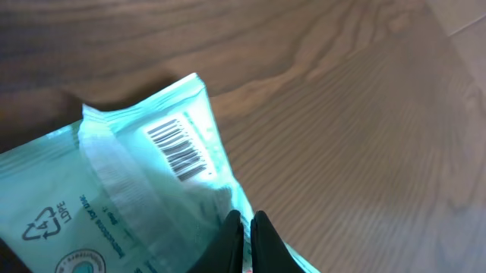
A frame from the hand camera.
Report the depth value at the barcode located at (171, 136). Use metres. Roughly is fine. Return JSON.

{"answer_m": 0.10}

